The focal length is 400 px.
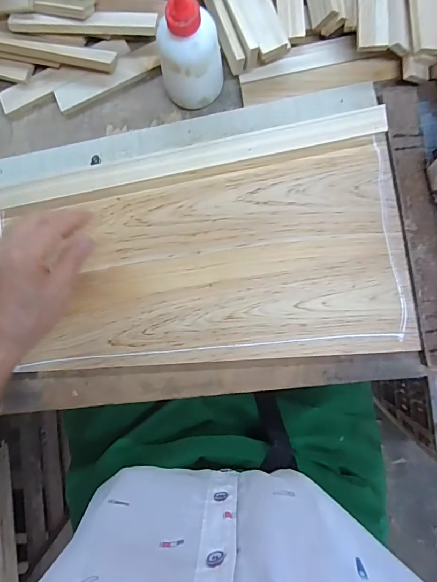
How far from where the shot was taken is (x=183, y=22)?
1.038 ft

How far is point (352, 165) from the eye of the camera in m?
0.417

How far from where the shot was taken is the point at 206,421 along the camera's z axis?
50.9 cm

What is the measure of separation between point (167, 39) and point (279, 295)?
26.3 centimetres

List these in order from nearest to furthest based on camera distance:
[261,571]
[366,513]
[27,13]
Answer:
[261,571] → [27,13] → [366,513]

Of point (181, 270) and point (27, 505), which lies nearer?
point (181, 270)

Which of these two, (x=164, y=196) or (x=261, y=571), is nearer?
(x=261, y=571)

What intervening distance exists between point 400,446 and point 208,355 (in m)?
0.903

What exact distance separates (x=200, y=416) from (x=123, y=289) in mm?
193

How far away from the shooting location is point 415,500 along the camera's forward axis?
1.112 metres

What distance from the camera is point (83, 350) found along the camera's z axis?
42.7 cm

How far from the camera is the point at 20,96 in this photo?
1.405 feet

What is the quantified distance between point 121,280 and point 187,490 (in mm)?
210

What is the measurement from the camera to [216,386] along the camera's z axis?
428mm

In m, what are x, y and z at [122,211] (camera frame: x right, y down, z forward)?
(-0.104, -0.086, 0.423)

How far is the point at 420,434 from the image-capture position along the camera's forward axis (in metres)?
0.872

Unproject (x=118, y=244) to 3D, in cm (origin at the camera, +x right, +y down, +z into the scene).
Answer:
(-10.8, -5.1, 42.4)

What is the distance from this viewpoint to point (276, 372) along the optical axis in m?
0.431

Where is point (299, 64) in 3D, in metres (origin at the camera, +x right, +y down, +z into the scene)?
(0.086, -0.243, 0.421)

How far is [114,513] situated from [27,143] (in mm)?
388

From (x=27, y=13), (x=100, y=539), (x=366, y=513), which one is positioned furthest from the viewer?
(x=366, y=513)

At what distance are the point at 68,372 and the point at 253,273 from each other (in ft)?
0.740

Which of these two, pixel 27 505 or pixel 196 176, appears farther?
pixel 27 505
